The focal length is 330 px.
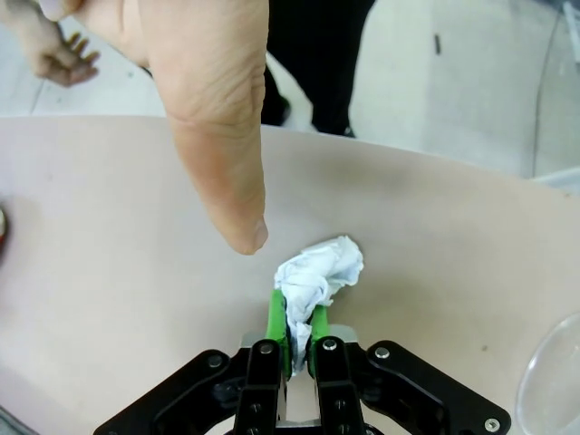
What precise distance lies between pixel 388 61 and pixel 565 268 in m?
1.069

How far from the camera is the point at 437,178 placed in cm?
15.8

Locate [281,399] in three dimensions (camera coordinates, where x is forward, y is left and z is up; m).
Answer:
(0.090, 0.002, -0.052)

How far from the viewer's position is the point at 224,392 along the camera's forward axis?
97 mm

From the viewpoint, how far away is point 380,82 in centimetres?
102.1

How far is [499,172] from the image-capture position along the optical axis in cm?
15.3

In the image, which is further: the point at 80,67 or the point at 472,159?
the point at 472,159

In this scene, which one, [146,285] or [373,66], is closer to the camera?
[146,285]

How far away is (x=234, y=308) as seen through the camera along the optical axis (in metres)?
0.170

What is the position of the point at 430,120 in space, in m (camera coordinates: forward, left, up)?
(0.996, -0.469, 0.346)

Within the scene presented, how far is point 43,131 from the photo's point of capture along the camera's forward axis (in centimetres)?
19.2

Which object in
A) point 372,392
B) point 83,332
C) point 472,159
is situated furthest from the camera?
point 472,159

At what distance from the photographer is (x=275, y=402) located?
0.082 metres

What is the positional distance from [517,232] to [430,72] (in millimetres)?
1067

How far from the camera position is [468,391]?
0.077 metres

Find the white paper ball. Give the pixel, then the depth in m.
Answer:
(319, 270), 0.136 m

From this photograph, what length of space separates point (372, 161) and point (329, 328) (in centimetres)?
8.6

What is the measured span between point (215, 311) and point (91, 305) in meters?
0.087

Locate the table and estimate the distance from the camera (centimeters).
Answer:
(91, 272), 18.3 centimeters
